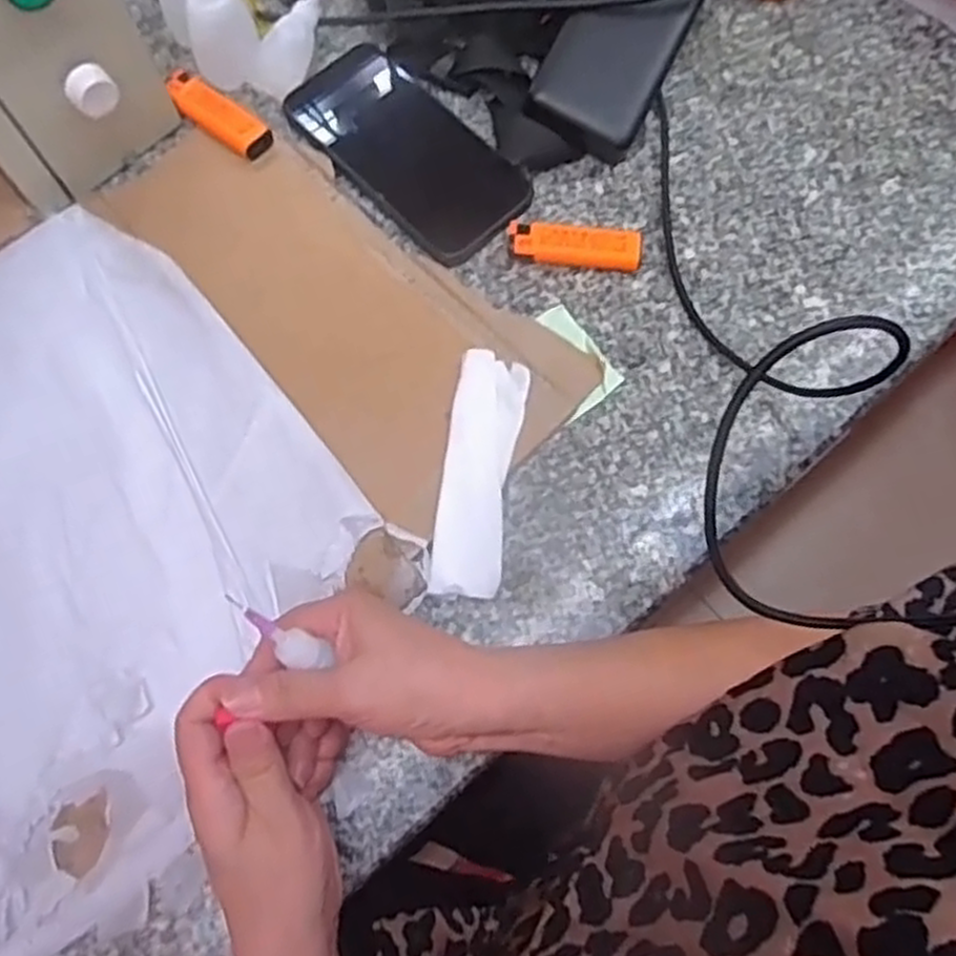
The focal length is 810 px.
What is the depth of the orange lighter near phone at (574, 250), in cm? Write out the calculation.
Edges: (509, 239), (642, 251)
True size across the view ≈ 8.1 cm
Size in pixels = √((642 − 509)² + (251 − 239)²) = 134 px
Depth = focal length × true size ÷ size in pixels = 810 × 8.1 ÷ 134 = 49.0 cm
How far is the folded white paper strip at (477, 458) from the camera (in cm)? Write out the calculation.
Edges: (491, 351), (457, 595)
True size across the view ≈ 13.5 cm
Size in pixels = √((491 − 457)² + (595 − 351)²) = 246 px
Depth = focal length × true size ÷ size in pixels = 810 × 13.5 ÷ 246 = 44.5 cm
